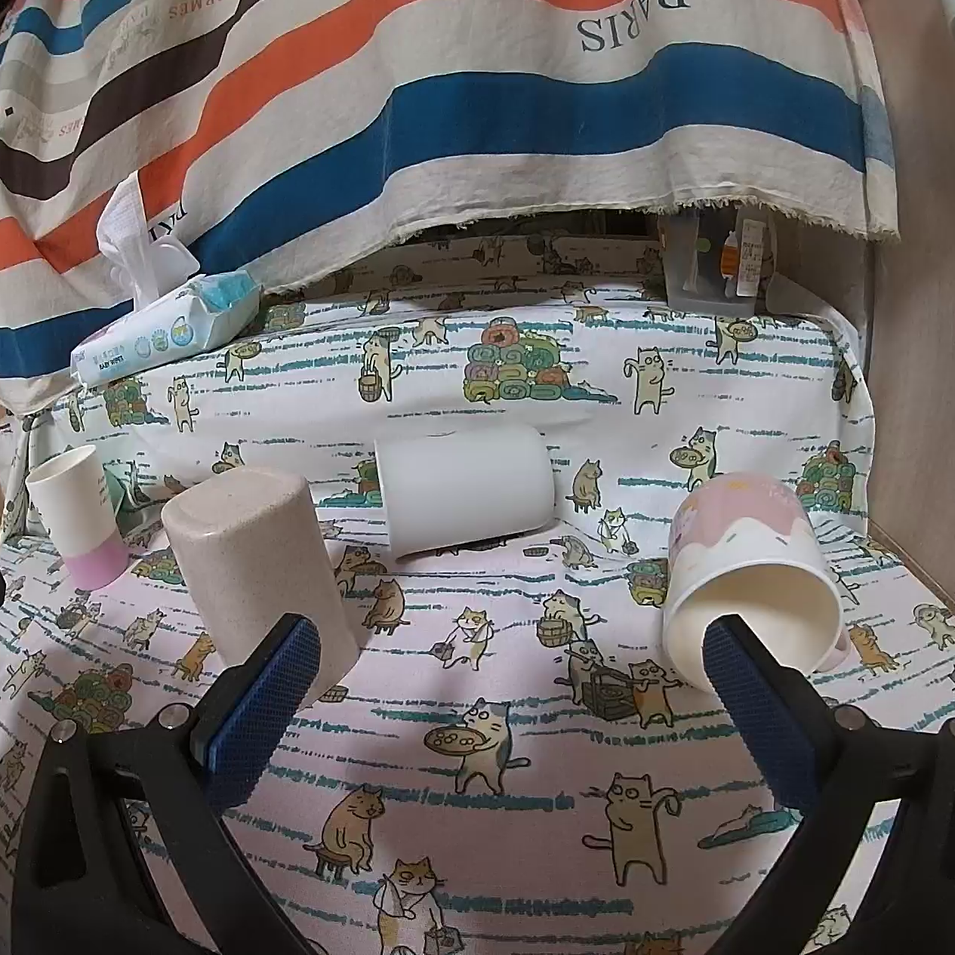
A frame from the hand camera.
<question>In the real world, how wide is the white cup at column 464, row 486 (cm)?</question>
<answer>The width across the white cup at column 464, row 486 works out to 7.0 centimeters.</answer>
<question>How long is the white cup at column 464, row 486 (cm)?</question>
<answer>The maximum extent of the white cup at column 464, row 486 is roughly 10.8 centimeters.</answer>
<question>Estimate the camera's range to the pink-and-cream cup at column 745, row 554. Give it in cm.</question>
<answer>From where the picture was taken, the pink-and-cream cup at column 745, row 554 is about 16.3 centimeters away.</answer>
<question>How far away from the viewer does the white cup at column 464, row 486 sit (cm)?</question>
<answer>In camera coordinates, the white cup at column 464, row 486 has a depth of 28.3 centimeters.</answer>
